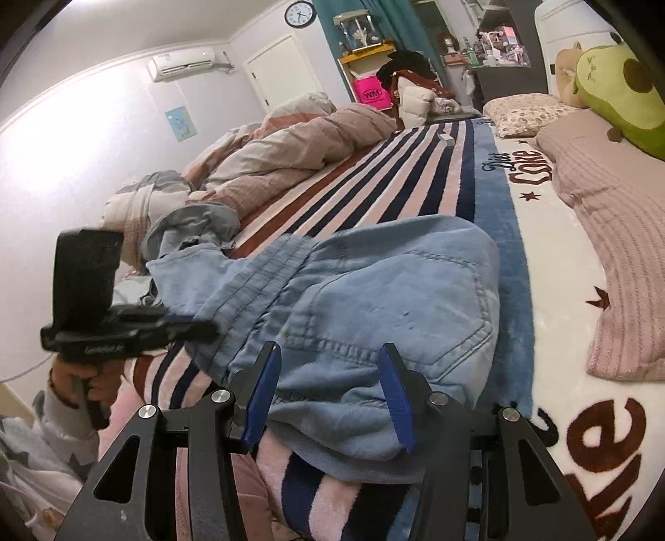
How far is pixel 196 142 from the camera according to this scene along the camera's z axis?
2.26 m

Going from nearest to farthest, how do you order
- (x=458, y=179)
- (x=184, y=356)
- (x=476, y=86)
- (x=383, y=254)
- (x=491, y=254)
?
(x=491, y=254), (x=383, y=254), (x=184, y=356), (x=458, y=179), (x=476, y=86)

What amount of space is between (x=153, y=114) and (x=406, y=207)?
2866 millimetres

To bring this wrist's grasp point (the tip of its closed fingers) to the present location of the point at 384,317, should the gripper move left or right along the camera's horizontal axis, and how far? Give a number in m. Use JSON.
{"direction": "right", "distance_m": 0.034}

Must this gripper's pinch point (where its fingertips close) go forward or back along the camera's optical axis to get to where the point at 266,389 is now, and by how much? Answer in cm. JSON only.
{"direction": "back", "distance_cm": 4.3}

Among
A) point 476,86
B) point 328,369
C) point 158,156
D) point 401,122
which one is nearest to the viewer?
point 328,369

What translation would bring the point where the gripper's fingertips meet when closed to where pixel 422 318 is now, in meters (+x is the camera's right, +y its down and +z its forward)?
(0.055, -0.015, 0.014)

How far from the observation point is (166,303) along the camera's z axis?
0.33 metres

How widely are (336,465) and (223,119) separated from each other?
11.306 feet

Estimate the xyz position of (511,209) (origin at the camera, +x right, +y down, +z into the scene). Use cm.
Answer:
(27.6, -11.1, 29.8)

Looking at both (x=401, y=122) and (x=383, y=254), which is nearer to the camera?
(x=383, y=254)

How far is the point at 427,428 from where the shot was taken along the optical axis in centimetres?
6.3

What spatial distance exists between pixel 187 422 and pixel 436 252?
0.19 meters

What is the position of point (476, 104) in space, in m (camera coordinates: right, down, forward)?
(1.196, -1.420, 1.397)

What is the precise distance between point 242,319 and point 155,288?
272 millimetres

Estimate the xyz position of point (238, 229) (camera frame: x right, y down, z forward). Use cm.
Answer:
(-24.2, -14.7, 66.4)

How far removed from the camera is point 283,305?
0.21 m

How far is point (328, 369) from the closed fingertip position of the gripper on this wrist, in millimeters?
23

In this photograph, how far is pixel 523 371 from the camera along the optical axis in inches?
5.56

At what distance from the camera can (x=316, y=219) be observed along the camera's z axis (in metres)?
0.52

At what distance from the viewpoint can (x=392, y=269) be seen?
18.2 cm

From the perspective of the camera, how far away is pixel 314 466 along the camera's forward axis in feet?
0.48

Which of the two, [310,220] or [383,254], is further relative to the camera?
[310,220]

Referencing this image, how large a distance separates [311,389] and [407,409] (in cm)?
8.4

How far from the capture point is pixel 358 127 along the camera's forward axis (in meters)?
0.85

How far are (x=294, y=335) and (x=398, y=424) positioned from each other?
4.30 inches
